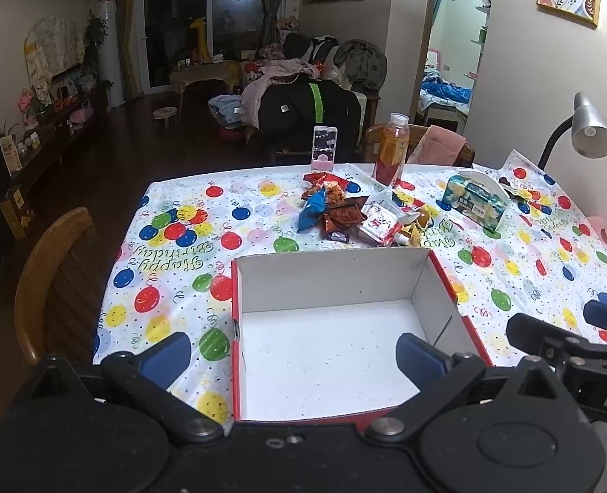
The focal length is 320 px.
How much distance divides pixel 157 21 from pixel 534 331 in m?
5.293

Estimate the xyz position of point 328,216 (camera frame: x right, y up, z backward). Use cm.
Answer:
(4.6, 5.7, -59.0)

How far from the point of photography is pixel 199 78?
303.2 cm

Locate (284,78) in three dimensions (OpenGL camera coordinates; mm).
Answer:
(-122, 1147, -1954)

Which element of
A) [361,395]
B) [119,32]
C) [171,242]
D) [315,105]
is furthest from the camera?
[119,32]

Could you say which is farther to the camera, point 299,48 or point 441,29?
point 441,29

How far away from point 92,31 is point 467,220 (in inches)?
185.79

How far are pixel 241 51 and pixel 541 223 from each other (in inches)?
186.03

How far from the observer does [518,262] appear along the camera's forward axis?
1.906 feet

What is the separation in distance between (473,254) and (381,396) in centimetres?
37.0

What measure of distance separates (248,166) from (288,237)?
1797mm

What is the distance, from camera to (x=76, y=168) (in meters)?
2.283

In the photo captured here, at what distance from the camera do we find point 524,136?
98.9 cm

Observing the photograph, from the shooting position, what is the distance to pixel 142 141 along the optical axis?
2.645 m

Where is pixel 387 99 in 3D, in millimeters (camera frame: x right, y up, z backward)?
(651, 1139, -2213)

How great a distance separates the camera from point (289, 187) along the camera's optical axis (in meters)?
0.723

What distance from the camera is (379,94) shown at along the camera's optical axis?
2.168 meters

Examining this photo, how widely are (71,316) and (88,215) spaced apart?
247mm

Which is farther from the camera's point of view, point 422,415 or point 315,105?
point 315,105

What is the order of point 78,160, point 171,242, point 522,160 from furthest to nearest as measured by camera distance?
point 78,160 > point 522,160 > point 171,242

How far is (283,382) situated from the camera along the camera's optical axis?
0.377m

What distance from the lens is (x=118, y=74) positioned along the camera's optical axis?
3560 millimetres

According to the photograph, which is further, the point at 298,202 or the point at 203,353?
the point at 298,202
